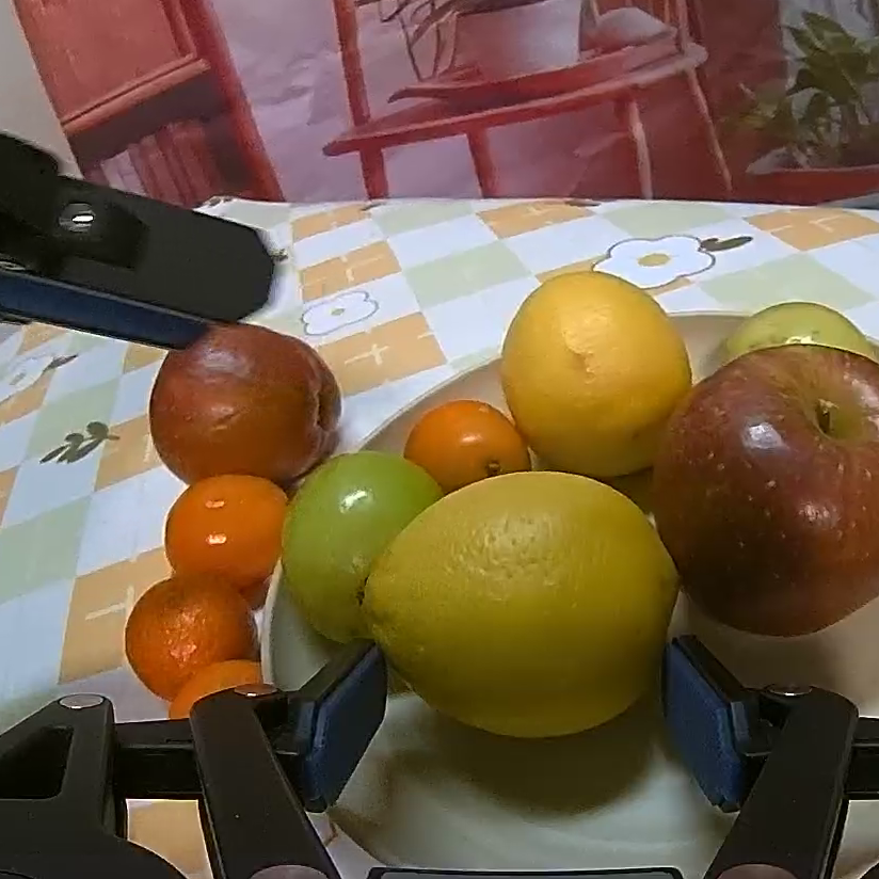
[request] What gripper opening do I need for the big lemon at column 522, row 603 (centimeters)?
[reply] About 5.0 centimeters, judging by the image.
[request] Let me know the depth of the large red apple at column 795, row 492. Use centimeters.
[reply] Around 14.3 centimeters.
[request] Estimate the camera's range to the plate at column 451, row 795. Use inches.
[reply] Maybe 6.6 inches.
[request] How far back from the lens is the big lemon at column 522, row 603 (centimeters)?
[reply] About 12.5 centimeters.
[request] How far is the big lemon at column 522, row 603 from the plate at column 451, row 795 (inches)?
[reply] Around 2.7 inches.
